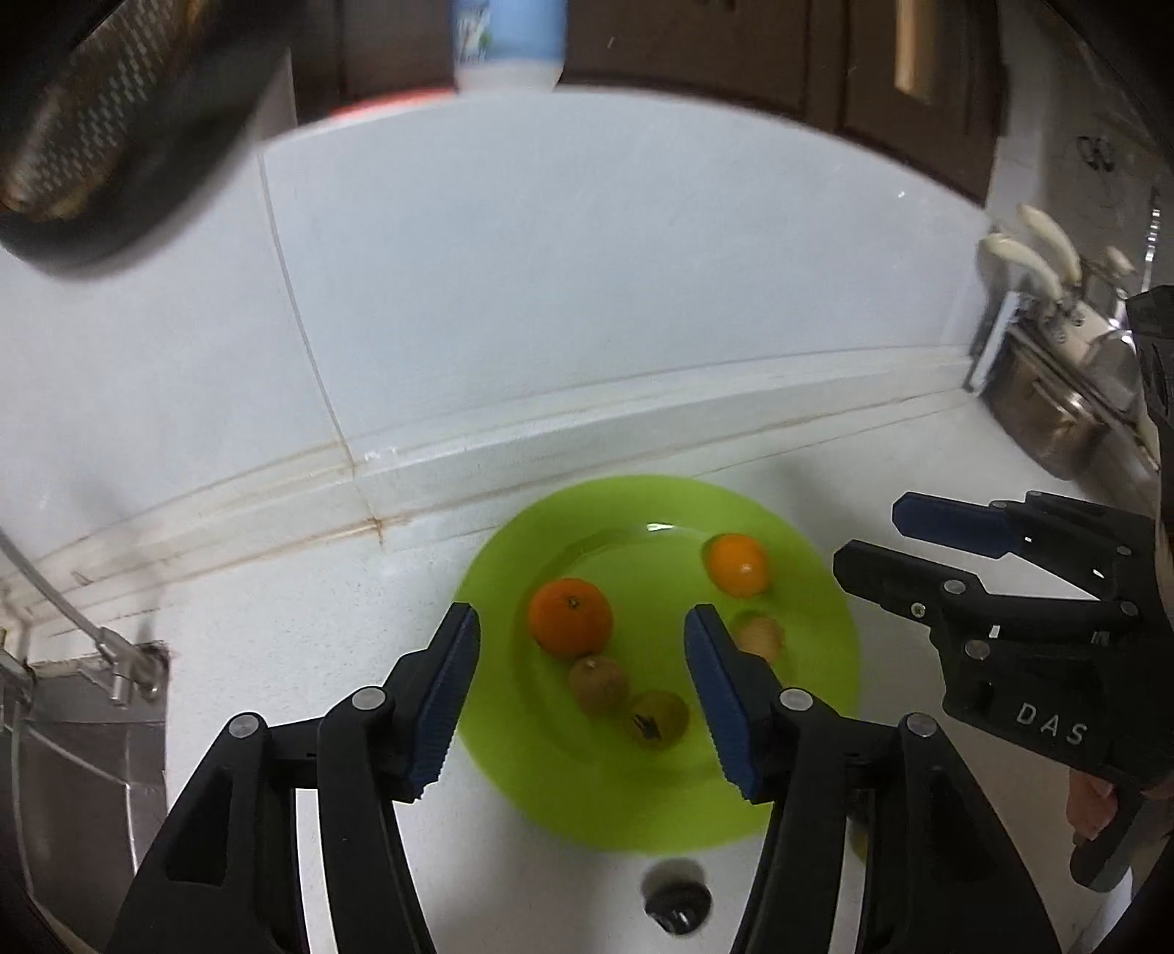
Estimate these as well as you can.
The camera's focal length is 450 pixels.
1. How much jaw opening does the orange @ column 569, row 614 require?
39 millimetres.
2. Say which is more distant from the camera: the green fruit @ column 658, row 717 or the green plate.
The green plate.
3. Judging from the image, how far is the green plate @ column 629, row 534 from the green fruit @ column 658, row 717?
116 millimetres.
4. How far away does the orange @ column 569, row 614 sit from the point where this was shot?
198 millimetres.
